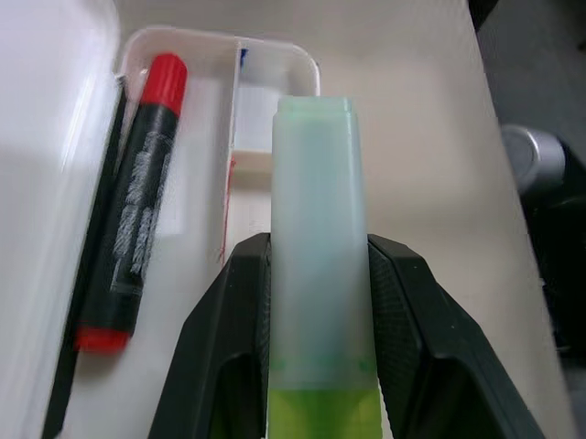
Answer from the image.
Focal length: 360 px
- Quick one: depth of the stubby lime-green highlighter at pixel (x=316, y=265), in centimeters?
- 8 centimetres
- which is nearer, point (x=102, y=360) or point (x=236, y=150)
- point (x=102, y=360)
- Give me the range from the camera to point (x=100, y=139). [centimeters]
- 15 centimetres
